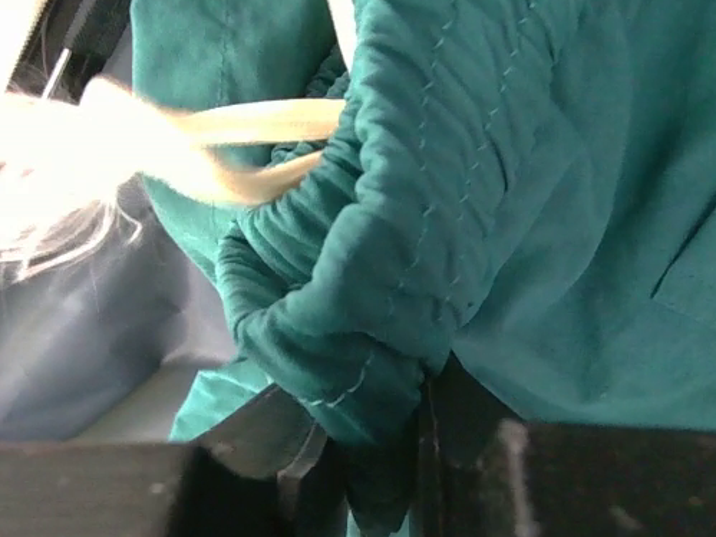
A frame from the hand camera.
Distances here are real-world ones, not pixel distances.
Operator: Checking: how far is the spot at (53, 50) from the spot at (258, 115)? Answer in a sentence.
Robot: It comes to 10.6 centimeters.
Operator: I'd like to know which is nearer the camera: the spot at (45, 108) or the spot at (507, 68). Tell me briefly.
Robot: The spot at (507, 68), I think.
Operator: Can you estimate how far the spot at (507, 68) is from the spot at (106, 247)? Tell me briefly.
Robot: roughly 21.5 centimeters
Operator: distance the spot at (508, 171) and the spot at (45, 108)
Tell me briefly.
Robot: Roughly 16.4 centimeters.
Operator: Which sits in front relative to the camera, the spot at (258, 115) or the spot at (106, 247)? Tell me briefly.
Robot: The spot at (258, 115), by the look of it.
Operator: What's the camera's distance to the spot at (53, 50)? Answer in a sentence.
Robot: The depth is 19.9 centimeters.
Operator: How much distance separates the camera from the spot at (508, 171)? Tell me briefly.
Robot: Roughly 12.0 centimeters from the viewpoint.
